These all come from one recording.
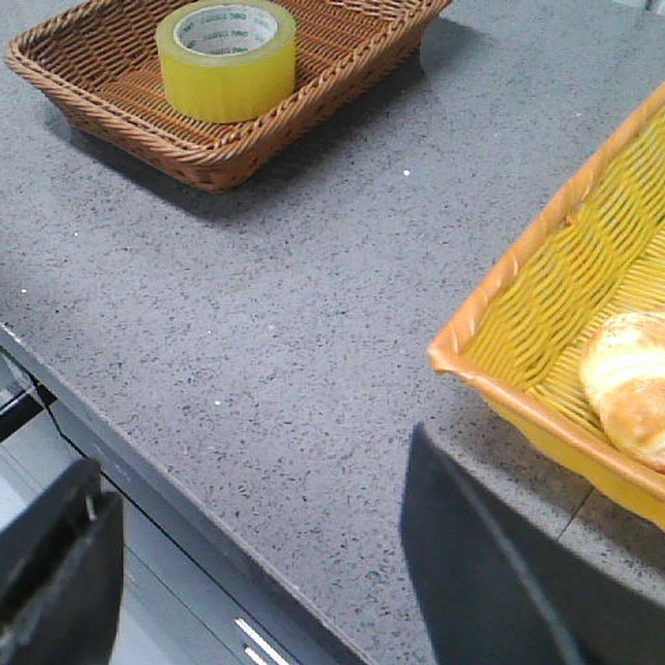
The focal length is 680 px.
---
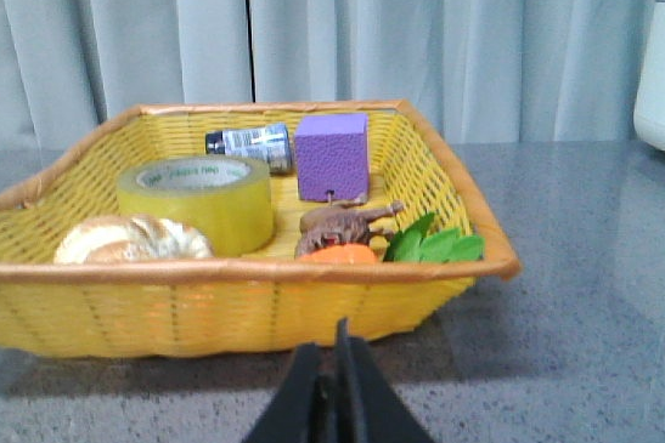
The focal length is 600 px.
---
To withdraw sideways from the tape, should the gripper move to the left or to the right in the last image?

right

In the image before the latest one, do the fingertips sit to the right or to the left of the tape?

right

